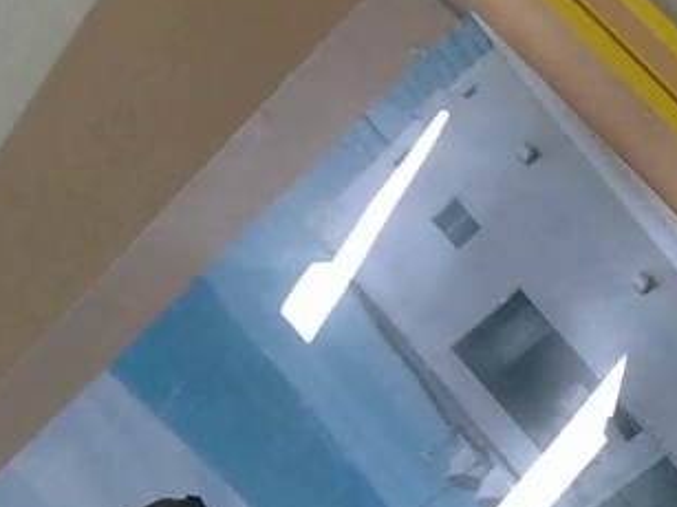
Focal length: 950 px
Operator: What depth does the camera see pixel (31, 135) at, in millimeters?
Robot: Looks like 273 mm.
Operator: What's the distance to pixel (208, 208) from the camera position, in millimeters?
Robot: It's about 252 mm away.
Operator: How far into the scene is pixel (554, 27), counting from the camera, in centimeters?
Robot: That's 21.3 cm.
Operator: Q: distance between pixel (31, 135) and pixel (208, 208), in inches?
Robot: The distance is about 2.2 in.
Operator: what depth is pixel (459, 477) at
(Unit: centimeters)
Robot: 22.9 cm.
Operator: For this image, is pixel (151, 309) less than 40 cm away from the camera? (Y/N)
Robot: Y
